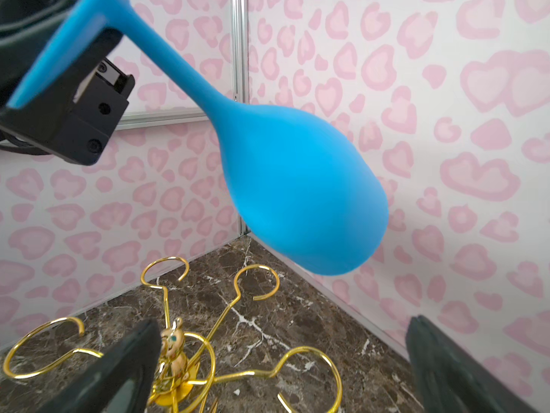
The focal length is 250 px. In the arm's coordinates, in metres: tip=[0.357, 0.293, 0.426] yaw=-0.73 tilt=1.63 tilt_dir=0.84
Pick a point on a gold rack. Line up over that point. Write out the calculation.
Gold rack: at (176, 376)
Where the gripper would land: below the image
Offset right in the image ≈ -0.075 m
Offset up in the image ≈ 0.058 m
Image right, in the arm's axes = (cos(yaw), sin(yaw)) = (cos(-0.73), sin(-0.73)) = (0.745, -0.667)
Image up, in the arm's axes = (-sin(yaw), cos(yaw)) = (0.667, 0.745)
Move = offset right × image right + offset up × image up = -0.075 × (0.745, -0.667) + 0.058 × (0.667, 0.745) = (-0.017, 0.093) m
Goal = tip + move = (0.357, 0.293) + (-0.017, 0.093) = (0.340, 0.386) m
Distance to move = √((-0.017)² + 0.093²) = 0.095 m
Lined up already (within 0.02 m)? 0.095 ≥ 0.02, so no
